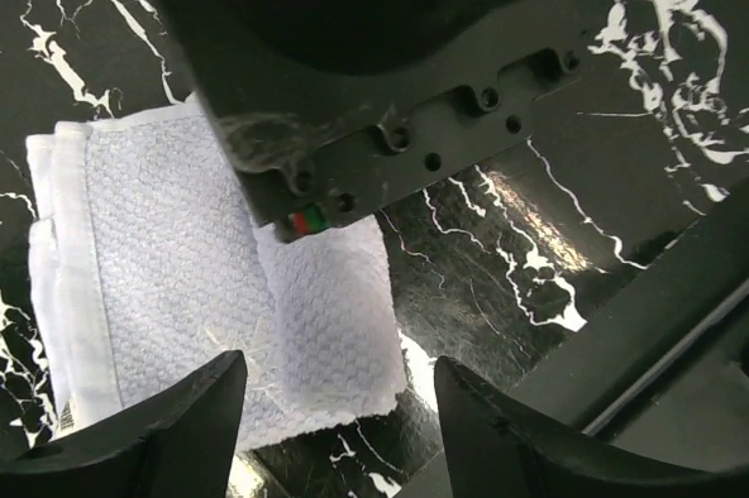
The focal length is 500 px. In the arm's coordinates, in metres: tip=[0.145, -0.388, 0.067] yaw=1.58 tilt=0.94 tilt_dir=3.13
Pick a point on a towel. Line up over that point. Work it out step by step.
Towel: pixel (157, 277)
Spot straight below the gripper: (338, 367)
Gap right in the image ≈ -0.072 m
Gap up in the image ≈ 0.034 m
Image right, in the arm's axes = (cos(yaw), sin(yaw)) = (cos(1.58), sin(1.58)) = (-0.009, 1.000)
Image up, in the arm's axes = (-sin(yaw), cos(yaw)) = (-1.000, -0.009)
Move = gap right × image right + gap up × image up = -0.072 × (-0.009, 1.000) + 0.034 × (-1.000, -0.009) = (-0.033, -0.072) m
Target = tip + move = (0.145, -0.388) + (-0.033, -0.072) = (0.112, -0.460) m
Length of the move = √((-0.033)² + (-0.072)²) = 0.079 m
Lined up already (within 0.02 m)? 0.079 ≥ 0.02, so no
